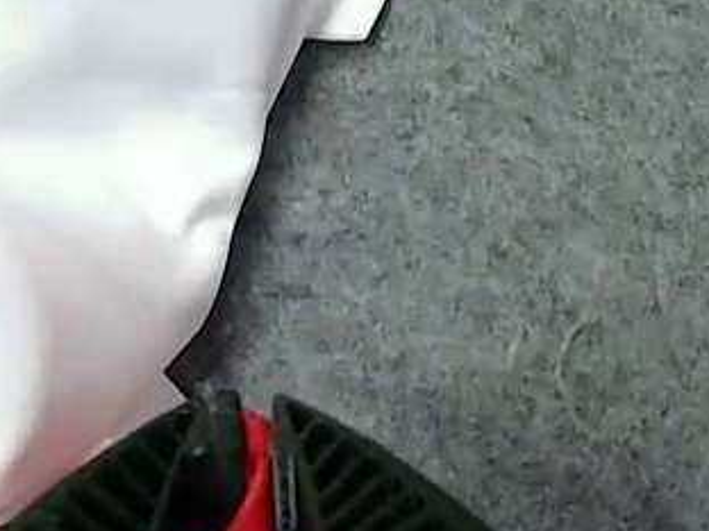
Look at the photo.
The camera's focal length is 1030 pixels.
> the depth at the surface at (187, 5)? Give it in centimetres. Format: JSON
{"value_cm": 22.4}
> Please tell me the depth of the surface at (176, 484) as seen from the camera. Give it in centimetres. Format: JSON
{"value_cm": 11.6}
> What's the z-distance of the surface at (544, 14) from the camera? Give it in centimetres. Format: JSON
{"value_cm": 28.2}
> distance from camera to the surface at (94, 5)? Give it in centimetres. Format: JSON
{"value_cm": 21.5}
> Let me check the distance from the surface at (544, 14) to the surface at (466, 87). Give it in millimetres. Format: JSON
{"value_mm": 32}
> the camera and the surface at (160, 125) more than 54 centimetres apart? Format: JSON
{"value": false}
